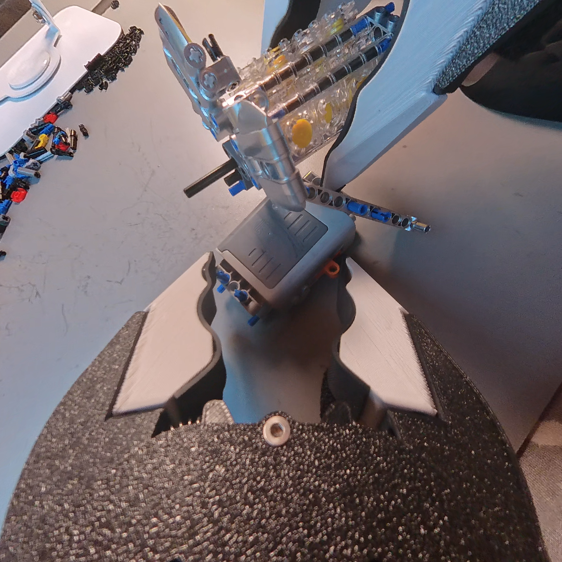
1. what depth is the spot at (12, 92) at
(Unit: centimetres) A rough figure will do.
Somewhere near 29 centimetres.
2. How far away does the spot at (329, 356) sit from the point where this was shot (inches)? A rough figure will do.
It's 6 inches away.
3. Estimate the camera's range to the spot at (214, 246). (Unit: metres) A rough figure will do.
I'd say 0.18 metres.
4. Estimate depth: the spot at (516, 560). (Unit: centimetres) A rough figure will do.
Estimated at 4 centimetres.
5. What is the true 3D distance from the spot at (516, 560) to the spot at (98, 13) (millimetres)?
571 millimetres
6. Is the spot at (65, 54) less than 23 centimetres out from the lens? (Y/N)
N
